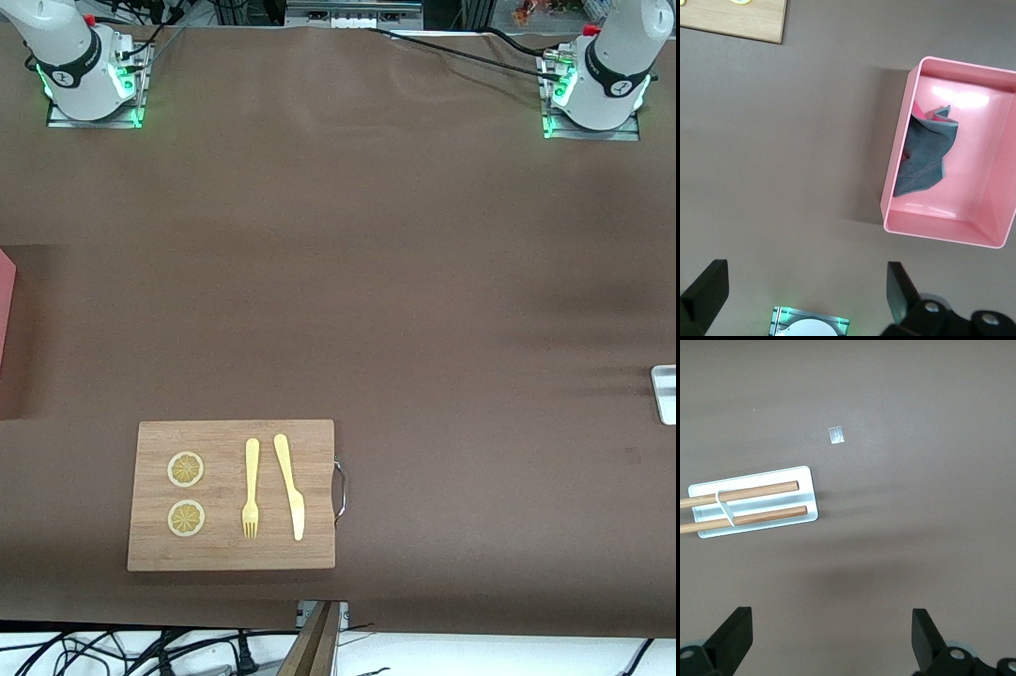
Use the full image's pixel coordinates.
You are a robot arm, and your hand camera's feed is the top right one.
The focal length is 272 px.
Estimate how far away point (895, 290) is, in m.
0.130
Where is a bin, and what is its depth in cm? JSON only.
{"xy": [960, 95], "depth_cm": 55.2}
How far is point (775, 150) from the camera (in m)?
0.584
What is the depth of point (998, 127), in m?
0.565
